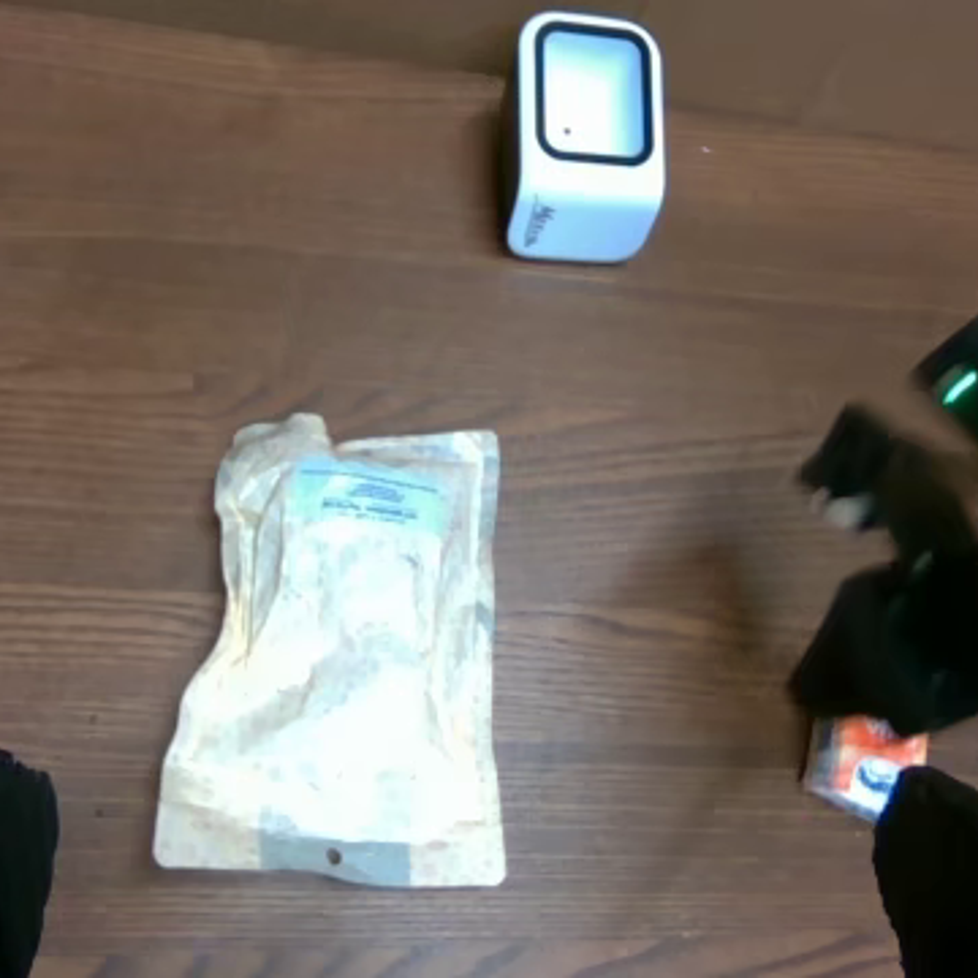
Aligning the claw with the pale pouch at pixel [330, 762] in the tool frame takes 5.7 centimetres left and 21.2 centimetres down.
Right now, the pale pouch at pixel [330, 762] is 32.0 centimetres from the gripper tips.
